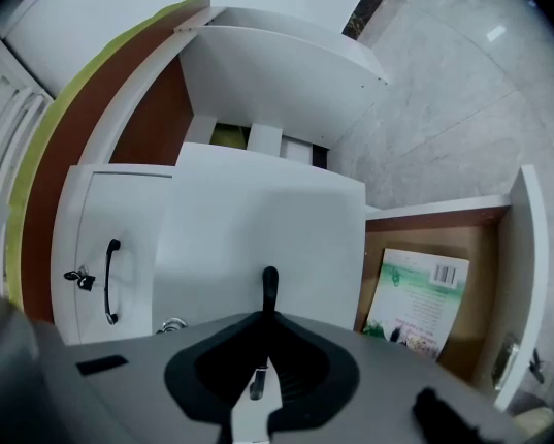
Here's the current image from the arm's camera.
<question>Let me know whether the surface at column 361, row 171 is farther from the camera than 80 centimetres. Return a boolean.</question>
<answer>false</answer>
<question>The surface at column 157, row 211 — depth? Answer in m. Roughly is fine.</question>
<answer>0.17 metres</answer>
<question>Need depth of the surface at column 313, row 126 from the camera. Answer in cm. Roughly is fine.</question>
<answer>68 centimetres</answer>
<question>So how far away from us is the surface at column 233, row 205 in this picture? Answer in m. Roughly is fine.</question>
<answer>0.12 metres</answer>
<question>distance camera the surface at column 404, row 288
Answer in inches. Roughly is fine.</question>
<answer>8 inches</answer>
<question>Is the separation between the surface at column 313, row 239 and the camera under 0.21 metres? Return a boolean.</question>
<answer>true</answer>
